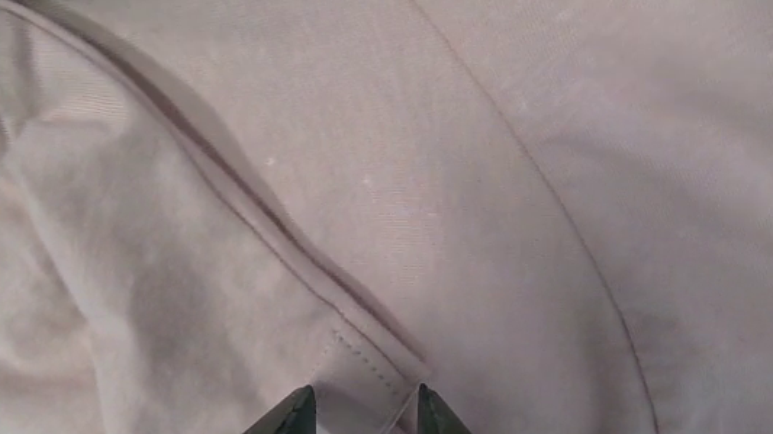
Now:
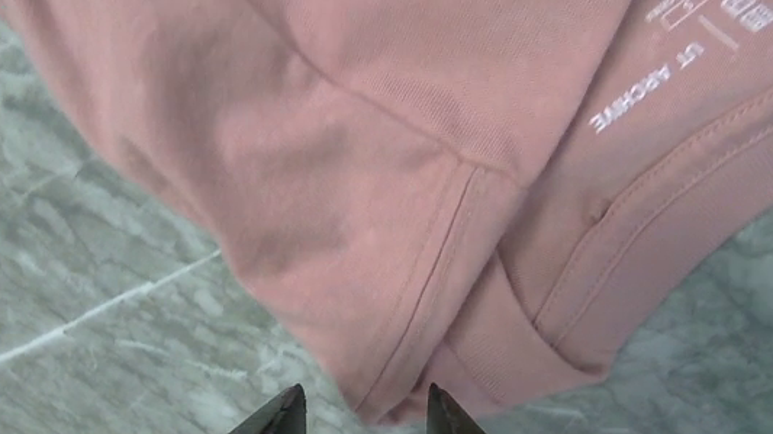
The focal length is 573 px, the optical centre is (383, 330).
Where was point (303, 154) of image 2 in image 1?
out of view
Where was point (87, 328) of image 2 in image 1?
out of view
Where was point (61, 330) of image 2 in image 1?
out of view
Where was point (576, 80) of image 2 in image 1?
out of view
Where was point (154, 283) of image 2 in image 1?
out of view
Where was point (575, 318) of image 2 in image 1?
out of view
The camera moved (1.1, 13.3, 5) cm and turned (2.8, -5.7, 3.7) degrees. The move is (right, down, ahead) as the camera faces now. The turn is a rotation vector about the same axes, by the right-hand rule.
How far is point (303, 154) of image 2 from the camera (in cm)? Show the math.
In image 1: out of view, so can't triangulate
Estimated depth ≈ 13.8 cm
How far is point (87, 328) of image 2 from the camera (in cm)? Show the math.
In image 1: out of view, so can't triangulate
Estimated depth ≈ 19.2 cm
